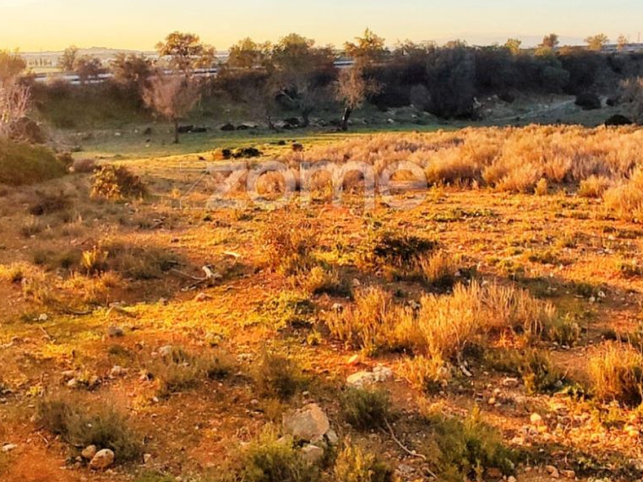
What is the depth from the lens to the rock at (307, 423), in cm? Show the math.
Edges: (282, 423), (330, 423)
Actual size parallel to the image plane: about 34.2 cm
Apparent size = 330 - 282 = 48 px
Focal length: about 550 px
Distance = focal length * actual size / apparent size = 550 * 34.2 / 48 = 391.9 cm
